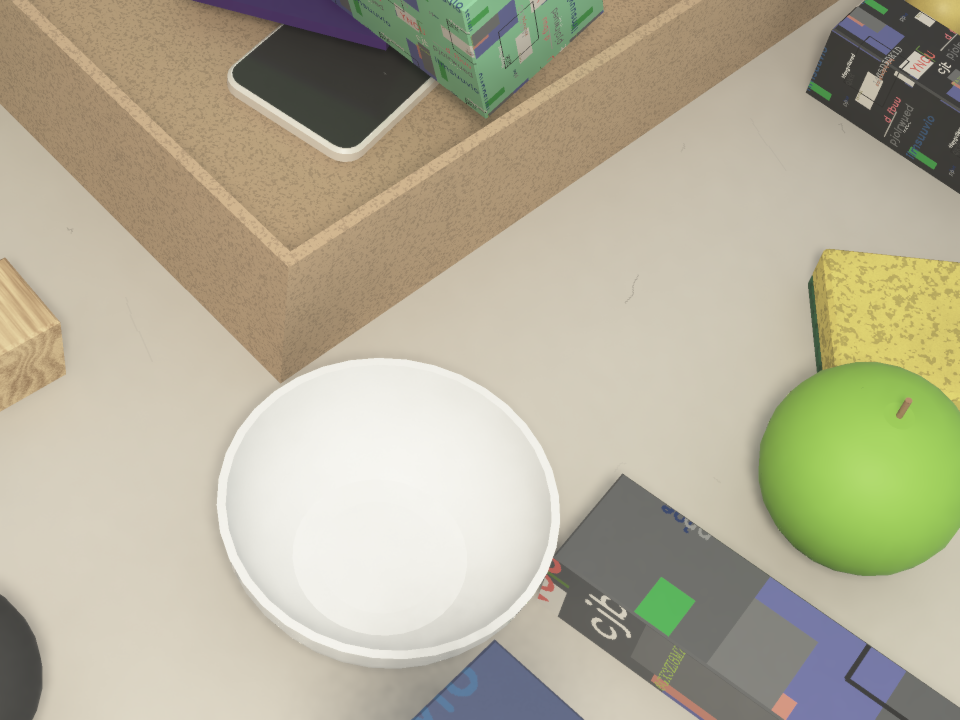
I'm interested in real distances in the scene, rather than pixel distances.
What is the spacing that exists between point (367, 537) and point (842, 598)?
7.12 inches

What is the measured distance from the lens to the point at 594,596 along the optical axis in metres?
0.61

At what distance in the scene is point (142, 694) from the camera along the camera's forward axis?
0.59 meters

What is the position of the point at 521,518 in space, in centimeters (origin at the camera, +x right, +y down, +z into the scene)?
(1.5, 5.7, 62.6)

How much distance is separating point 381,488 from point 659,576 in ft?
0.37

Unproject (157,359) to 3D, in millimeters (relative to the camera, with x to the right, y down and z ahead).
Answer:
(-125, 0, 673)

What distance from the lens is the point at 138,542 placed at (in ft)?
2.06

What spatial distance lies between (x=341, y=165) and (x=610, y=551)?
0.22 m

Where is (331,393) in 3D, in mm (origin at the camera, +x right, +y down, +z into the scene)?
(-54, 12, 633)

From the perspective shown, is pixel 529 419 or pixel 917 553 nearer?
pixel 917 553

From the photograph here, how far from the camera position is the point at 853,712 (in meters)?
0.59

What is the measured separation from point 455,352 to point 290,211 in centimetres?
9.4

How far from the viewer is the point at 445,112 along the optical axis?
2.498 feet

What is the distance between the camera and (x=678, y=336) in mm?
713

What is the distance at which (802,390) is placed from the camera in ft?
2.09

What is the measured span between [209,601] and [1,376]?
11.3 centimetres

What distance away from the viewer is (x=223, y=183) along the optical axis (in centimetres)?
72.2

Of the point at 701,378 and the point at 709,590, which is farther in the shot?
the point at 701,378

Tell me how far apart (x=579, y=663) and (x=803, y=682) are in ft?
0.27

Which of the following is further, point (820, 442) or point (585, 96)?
point (585, 96)

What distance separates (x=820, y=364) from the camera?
70.8cm
